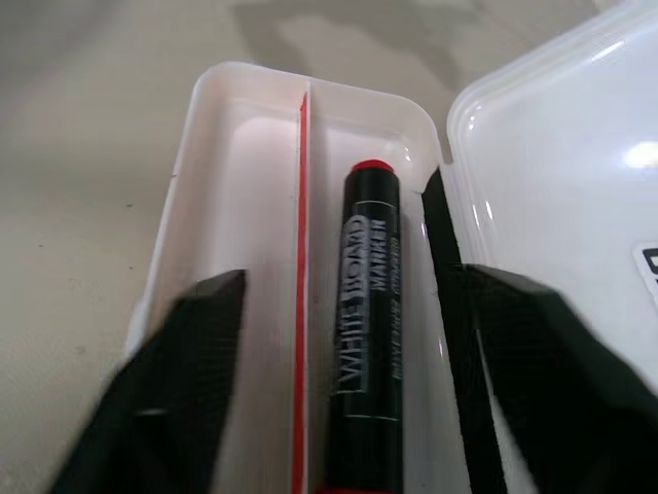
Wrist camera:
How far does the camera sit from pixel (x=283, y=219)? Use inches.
5.6
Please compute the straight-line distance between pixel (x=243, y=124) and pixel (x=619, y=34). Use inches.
5.2
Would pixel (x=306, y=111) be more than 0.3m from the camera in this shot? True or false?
False.
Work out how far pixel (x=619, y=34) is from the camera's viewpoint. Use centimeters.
13.0
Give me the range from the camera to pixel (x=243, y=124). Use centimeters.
16.1
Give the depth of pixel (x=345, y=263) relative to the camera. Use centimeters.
12.4
